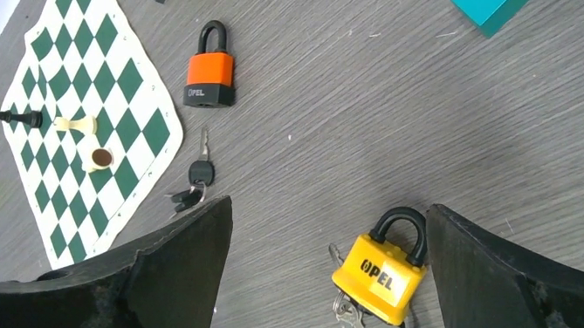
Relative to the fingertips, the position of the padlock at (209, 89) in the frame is higher.
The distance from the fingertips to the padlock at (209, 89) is 19.6 centimeters.
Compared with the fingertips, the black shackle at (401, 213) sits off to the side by 4.4 centimeters right.
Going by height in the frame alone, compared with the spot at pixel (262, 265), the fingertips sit higher.
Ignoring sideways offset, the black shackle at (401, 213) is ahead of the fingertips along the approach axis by 4.1 centimeters.
